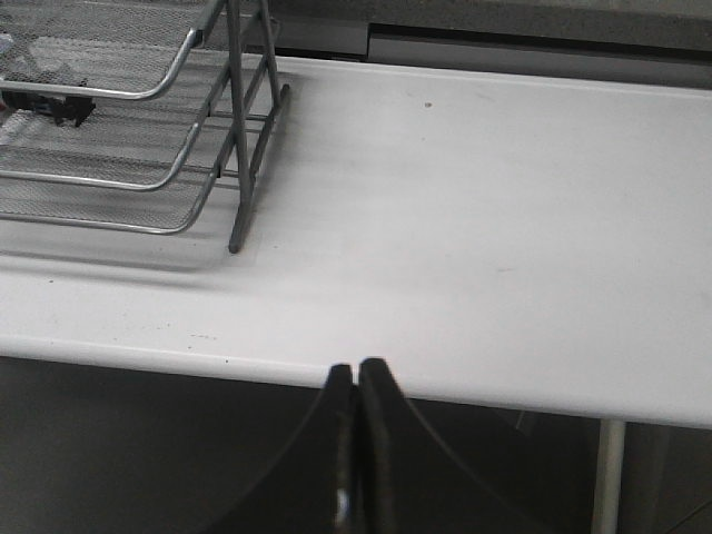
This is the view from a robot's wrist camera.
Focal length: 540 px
[request] Does the surface at (65,471) or the surface at (172,325) sit farther from the camera?
[reply] the surface at (65,471)
[request] Check if the surface at (596,229) is closer to camera than the surface at (388,91).
[reply] yes
[request] Where along the depth axis is the surface at (393,277), counting from the camera, in inches?
[reply] Looks like 19.0 inches.
[request] Estimate depth: the surface at (552,111). Answer in inches.
[reply] That's 26.4 inches.
[request] depth of the surface at (320,349)
Answer in inches.
[reply] The depth is 16.9 inches.
